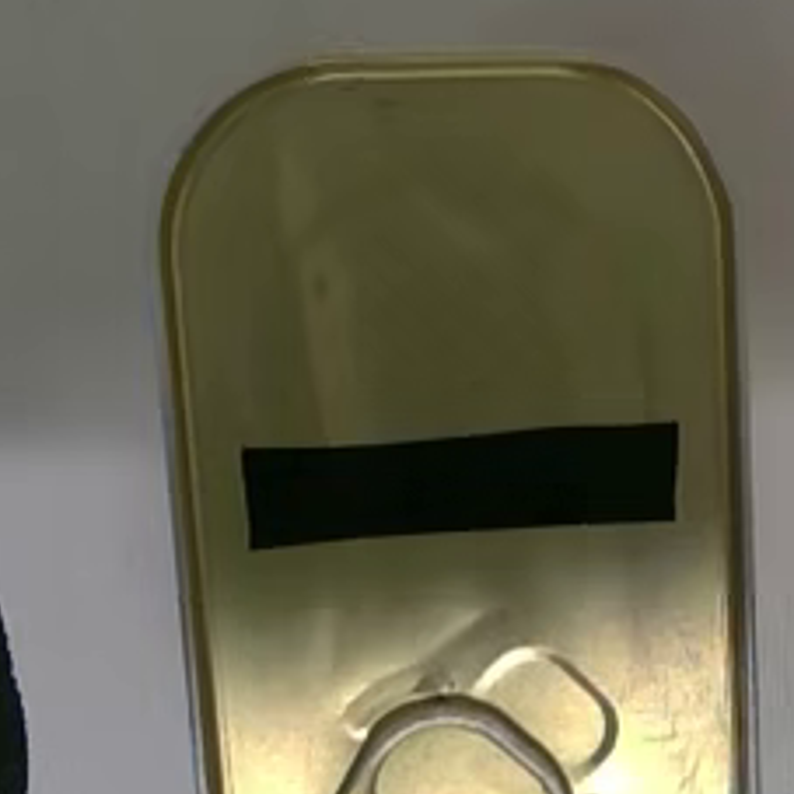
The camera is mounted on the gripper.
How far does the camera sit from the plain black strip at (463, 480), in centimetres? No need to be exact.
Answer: 14 cm.
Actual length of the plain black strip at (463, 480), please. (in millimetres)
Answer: 43 mm.
